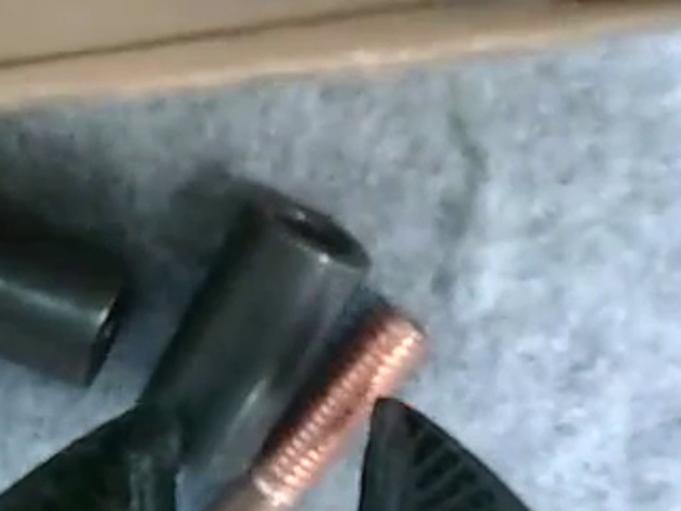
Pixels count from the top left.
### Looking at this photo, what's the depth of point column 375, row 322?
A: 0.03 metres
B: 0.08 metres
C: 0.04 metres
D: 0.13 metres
D

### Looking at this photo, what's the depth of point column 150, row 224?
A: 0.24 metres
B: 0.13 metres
B

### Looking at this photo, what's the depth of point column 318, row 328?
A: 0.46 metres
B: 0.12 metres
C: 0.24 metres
B

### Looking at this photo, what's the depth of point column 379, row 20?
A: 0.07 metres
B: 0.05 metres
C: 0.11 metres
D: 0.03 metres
C

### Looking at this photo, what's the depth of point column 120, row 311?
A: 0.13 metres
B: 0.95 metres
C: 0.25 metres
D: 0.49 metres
A

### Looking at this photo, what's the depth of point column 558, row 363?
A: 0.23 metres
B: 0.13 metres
B

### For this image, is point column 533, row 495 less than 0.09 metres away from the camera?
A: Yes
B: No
B

